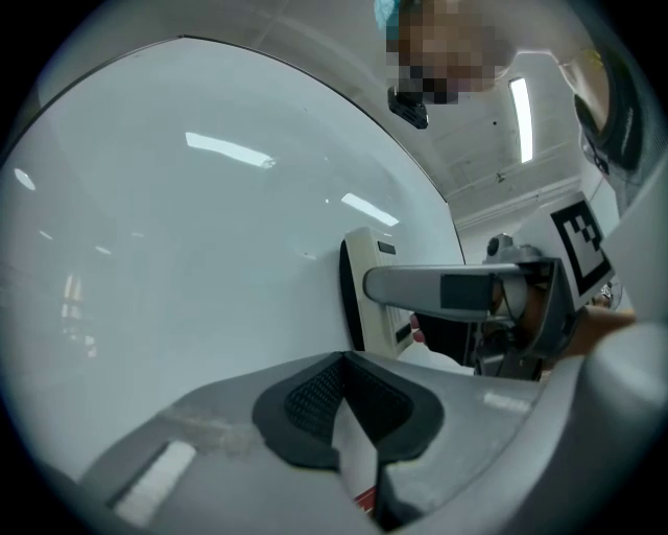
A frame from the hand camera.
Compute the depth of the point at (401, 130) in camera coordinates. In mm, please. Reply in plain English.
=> The camera sees the point at (401, 130) at a depth of 1935 mm.
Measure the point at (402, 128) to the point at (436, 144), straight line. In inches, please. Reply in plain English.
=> Taking depth into account, the point at (402, 128) and the point at (436, 144) are 28.2 in apart.
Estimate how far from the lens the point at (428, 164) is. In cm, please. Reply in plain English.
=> Seen from the camera, the point at (428, 164) lies at a depth of 237.0 cm.
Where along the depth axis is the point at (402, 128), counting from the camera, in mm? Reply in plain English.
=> The camera is separated from the point at (402, 128) by 1903 mm.
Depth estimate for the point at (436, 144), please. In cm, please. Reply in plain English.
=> The point at (436, 144) sits 204.5 cm from the camera.
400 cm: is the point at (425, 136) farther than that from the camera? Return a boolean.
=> false
